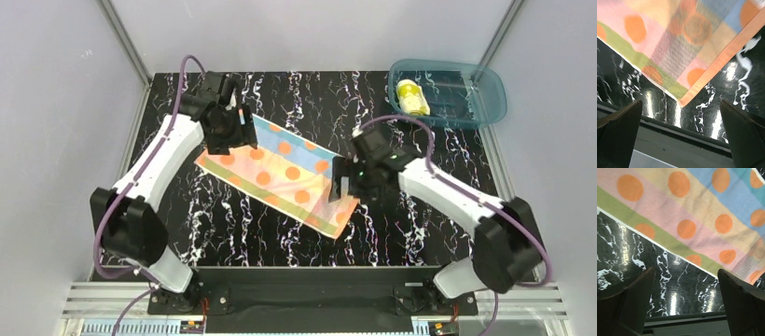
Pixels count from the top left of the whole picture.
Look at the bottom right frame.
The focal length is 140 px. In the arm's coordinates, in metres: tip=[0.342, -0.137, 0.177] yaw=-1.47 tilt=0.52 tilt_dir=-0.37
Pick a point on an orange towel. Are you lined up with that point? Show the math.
Orange towel: pixel (691, 213)
Spot straight below the gripper: (668, 232)
Error right in the picture ~ 0.050 m
Error up in the picture ~ 0.040 m
Picture right, in the arm's axes = (cos(yaw), sin(yaw)) = (cos(-1.47), sin(-1.47)) = (0.101, -0.995)
Picture up, in the arm's axes = (-sin(yaw), cos(yaw)) = (0.995, 0.101)
Move = error right * picture right + error up * picture up = 0.050 * (0.101, -0.995) + 0.040 * (0.995, 0.101) = (0.045, -0.046) m
Goal = tip + move = (0.342, -0.137) + (0.045, -0.046) = (0.387, -0.183) m
Length of the move = sqrt(0.045**2 + (-0.046)**2) = 0.064 m
Lined up (within 0.02 m)? 0.064 >= 0.02, so no
